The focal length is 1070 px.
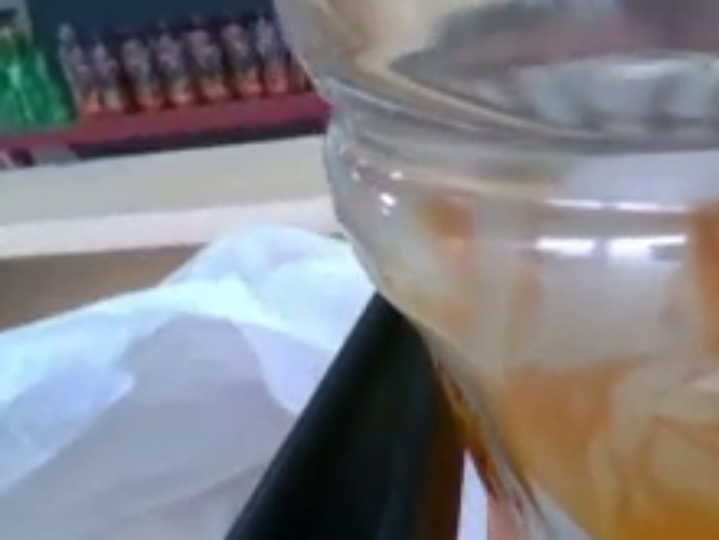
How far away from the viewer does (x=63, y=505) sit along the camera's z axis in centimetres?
58.1

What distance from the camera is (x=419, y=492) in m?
0.091

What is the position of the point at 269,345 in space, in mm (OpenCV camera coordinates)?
(-36, 32, 483)

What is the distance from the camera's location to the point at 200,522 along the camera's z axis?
1.941 feet

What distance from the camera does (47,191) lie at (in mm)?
708

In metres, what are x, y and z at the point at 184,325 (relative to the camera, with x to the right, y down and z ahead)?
(-0.073, 0.025, 0.501)

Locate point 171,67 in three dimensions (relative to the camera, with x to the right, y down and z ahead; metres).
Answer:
(-0.332, -0.375, 2.131)

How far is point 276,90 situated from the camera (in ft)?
6.922

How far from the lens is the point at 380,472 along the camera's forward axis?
94 millimetres

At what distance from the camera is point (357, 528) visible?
0.090 metres

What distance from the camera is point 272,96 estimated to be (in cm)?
210.9

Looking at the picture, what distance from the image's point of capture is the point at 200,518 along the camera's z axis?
0.598 metres
